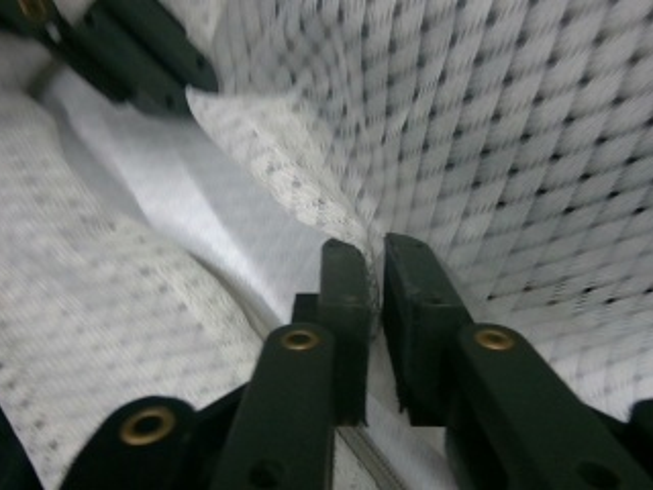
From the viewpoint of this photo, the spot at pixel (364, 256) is 98 millimetres away.
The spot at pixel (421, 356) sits 77 millimetres from the camera.
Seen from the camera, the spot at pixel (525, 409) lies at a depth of 56 millimetres.
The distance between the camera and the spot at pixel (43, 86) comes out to 153 millimetres.
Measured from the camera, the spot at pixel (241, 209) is 125 millimetres away.
